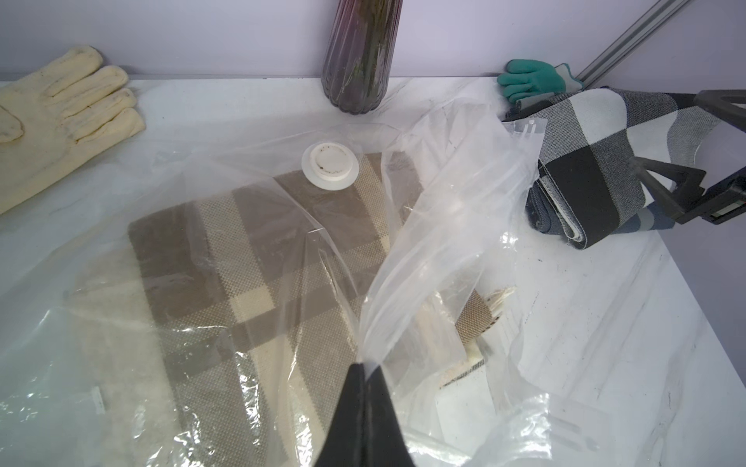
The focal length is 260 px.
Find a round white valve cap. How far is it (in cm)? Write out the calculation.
Position in the image: (330, 164)
Edge pixels: (301, 166), (358, 166)
Size in pixels = 358 - 301 = 57 px
Physical size ≈ 6.2 cm
Depth = focal length · physical size / size in pixels = 260 · 6.2 / 57 = 28.3 cm
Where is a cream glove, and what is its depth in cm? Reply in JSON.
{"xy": [63, 115], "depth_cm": 30.1}
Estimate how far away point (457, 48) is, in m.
0.45
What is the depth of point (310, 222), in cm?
26.7
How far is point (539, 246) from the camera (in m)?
0.42
